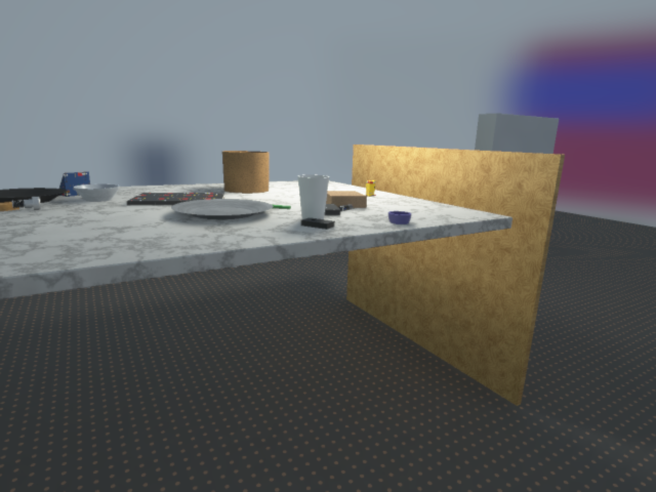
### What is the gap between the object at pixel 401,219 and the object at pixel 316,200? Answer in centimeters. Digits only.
15

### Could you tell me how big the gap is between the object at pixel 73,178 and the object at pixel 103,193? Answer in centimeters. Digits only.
7

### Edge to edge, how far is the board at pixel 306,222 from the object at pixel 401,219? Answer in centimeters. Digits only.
14

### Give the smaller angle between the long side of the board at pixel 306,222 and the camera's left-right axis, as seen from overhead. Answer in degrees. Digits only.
28

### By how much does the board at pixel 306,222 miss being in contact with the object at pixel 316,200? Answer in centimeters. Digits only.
2

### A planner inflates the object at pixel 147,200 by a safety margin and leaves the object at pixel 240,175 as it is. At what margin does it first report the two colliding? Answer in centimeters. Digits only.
9

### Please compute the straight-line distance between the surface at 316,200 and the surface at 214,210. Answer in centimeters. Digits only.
27

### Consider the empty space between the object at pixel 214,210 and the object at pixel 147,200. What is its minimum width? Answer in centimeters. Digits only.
1

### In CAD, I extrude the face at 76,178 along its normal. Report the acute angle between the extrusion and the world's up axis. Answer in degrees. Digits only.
90

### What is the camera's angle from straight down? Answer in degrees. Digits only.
75

